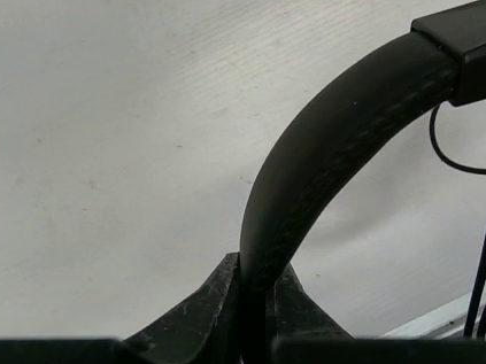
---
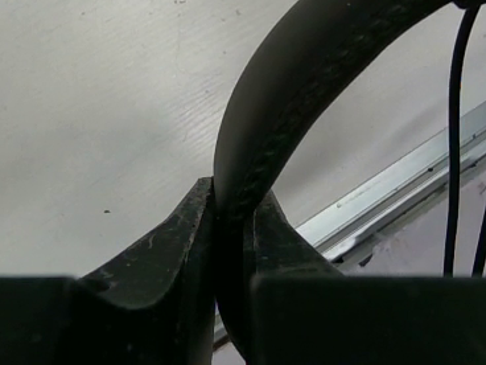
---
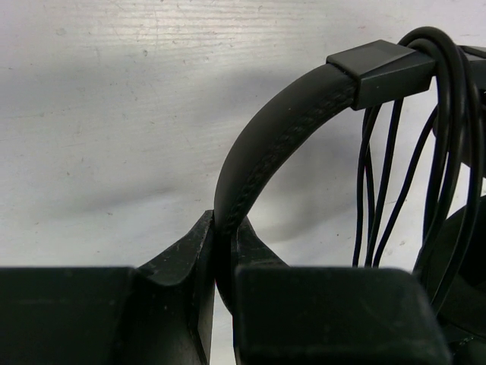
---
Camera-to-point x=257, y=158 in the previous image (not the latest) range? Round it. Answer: It's roughly 10 cm from the lens.
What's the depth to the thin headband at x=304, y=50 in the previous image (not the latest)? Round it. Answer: It's roughly 10 cm from the lens.
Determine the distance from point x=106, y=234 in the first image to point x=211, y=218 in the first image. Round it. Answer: I get 8 cm.
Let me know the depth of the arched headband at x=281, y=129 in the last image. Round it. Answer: Looks like 9 cm.
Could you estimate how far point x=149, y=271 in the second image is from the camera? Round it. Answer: Depth: 8 cm.
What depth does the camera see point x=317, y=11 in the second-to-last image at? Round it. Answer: 10 cm.
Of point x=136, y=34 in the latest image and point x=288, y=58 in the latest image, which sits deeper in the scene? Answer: Point x=288, y=58 in the latest image is the farther one.
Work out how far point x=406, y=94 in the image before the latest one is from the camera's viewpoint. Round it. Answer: I'd estimate 33 cm.
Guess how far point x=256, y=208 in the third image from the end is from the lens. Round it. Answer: Its depth is about 11 cm.
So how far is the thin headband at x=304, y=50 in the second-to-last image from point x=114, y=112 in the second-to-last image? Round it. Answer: I'd say 21 cm.
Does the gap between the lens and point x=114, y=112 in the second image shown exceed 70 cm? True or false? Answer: false
